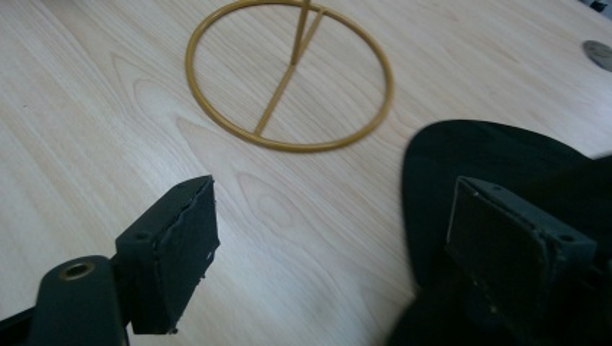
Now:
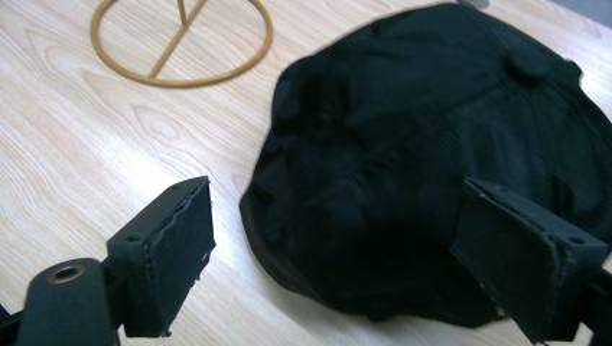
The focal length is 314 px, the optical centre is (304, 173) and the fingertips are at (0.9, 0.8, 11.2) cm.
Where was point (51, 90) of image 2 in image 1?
[139, 140]
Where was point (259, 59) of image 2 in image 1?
[380, 121]
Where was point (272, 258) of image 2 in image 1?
out of view
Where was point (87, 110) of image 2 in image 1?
[181, 173]
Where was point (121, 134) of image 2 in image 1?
[224, 214]
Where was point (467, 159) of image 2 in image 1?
out of view
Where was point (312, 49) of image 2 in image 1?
[438, 112]
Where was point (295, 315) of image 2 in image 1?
out of view
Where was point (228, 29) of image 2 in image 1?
[341, 74]
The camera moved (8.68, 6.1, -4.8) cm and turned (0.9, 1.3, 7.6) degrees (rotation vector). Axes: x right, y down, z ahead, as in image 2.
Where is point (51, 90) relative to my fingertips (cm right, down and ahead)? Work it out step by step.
Match in image 1: (139, 140)
Lens distortion: small
With the camera's turn undone = (139, 140) rotated by (-0.9, -1.3, -7.6) degrees = (127, 167)
Disparity in y = 167 - 90 = 77 px
Pixels from centre = 167 - 173 = -6 px
Depth = (focal length * move down - pixels from centre * move ahead) / disparity = (314 * 6.1 - (-6) * (-4.8)) / 77 = (1915.4 - 28.8) / 77 = 1886.6 / 77 = 24.5 cm
Right of the camera: about -20.0 cm
Down from the camera: about -6.6 cm
Offset = (right, down, depth) - fingertips = (-20.0, -6.6, 24.5) - (0.9, 0.8, 11.2) = (-20.9, -7.4, 13.3) cm
Between the fingers? no
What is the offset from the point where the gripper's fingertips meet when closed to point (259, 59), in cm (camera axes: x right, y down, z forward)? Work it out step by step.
Match in image 1: (380, 121)
Lens distortion: small
With the camera's turn undone = (380, 121) rotated by (-0.9, -1.3, -7.6) degrees = (365, 117)
Disparity in x = 365 - 259 = 106 px
Pixels from centre = 365 - 304 = 61 px
Depth = (focal length * move right - pixels from centre * move ahead) / disparity = (314 * 8.68 - 61 * (-4.8)) / 106 = (2725.52 - (-292.8)) / 106 = 3018.32 / 106 = 28.5 cm
Right of the camera = (x - centre x) * depth / focal length = (259 - 304) * 28.5 / 314 = -4.1 cm
Down from the camera = (y - centre y) * depth / focal length = (59 - 173) * 28.5 / 314 = -10.3 cm
Offset = (right, down, depth) - fingertips = (-4.1, -10.3, 28.5) - (0.9, 0.8, 11.2) = (-5.0, -11.1, 17.3) cm
Between the fingers? no
